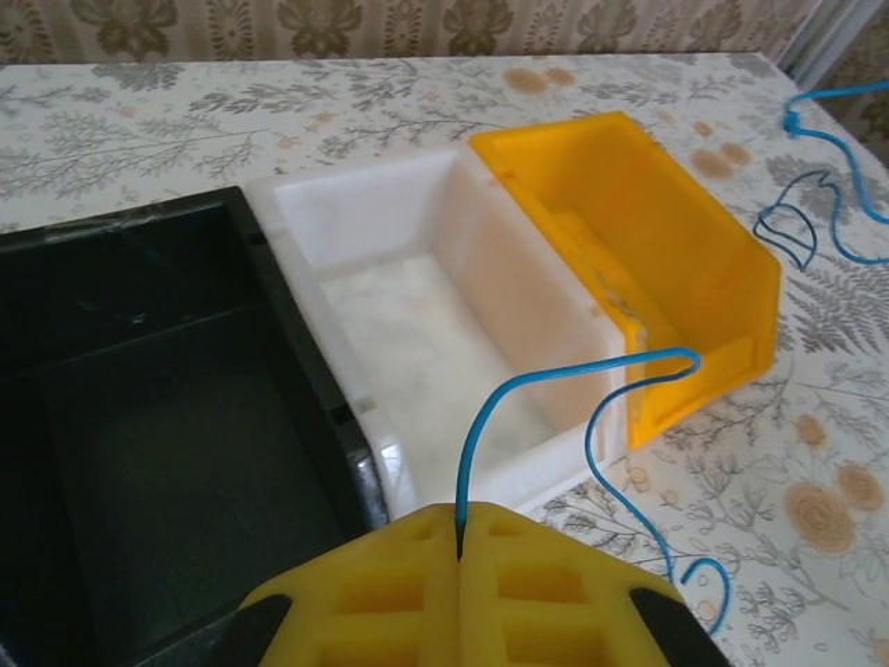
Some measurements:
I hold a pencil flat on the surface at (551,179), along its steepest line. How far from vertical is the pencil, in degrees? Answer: 0 degrees
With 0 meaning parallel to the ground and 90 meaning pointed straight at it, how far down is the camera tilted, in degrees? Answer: 55 degrees
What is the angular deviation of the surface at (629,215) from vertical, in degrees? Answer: 3 degrees
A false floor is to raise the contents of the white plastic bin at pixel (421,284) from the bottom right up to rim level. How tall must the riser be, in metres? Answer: 0.08 meters
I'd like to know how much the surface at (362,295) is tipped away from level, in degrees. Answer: 1 degree
